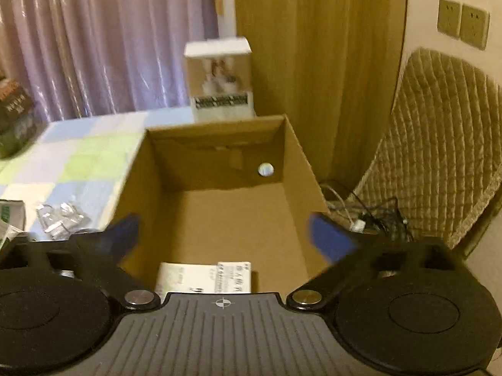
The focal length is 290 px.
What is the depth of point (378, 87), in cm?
77.8
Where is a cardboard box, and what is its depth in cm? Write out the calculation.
Position in the image: (218, 65)
Edge pixels: (187, 82), (251, 77)
Span in the image = √((251 - 187)² + (82 - 77)²) = 64 px
Real span ≈ 13.0 cm
Distance from the camera = focal length × real span / span in the image = 290 × 13.0 / 64 = 58.9 cm
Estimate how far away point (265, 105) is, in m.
0.79
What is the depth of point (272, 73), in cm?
73.5
